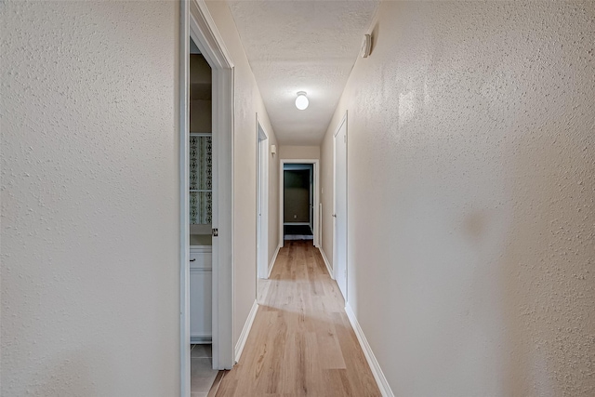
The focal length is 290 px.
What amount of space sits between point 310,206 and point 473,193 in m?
8.75

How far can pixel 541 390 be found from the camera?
604 mm

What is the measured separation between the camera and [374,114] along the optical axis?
186 centimetres

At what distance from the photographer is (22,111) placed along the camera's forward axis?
484 millimetres

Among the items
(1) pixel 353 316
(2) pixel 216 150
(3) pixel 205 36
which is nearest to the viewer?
(3) pixel 205 36

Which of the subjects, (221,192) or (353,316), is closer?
(221,192)

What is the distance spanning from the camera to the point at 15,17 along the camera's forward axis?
0.47m

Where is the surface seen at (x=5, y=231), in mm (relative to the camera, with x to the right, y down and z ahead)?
(-461, 51, 458)

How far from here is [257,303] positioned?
296 cm

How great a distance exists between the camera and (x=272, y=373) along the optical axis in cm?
187

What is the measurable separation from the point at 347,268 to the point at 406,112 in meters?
1.91

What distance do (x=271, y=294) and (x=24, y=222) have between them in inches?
121

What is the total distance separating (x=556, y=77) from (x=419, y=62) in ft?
2.26

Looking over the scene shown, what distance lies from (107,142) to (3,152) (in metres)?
0.24

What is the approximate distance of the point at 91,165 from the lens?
0.64m

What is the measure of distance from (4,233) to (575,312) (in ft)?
3.25

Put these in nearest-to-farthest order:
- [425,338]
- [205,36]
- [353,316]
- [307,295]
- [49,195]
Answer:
[49,195], [425,338], [205,36], [353,316], [307,295]

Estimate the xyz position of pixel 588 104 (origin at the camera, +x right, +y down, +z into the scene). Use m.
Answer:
(0.51, -0.16, 0.51)

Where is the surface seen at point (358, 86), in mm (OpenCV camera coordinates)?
(490, -906, 2338)

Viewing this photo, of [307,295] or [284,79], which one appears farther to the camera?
[307,295]

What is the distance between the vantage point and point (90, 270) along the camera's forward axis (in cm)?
64

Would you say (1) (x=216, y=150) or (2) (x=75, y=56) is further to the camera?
(1) (x=216, y=150)

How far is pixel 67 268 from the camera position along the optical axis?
0.58 metres
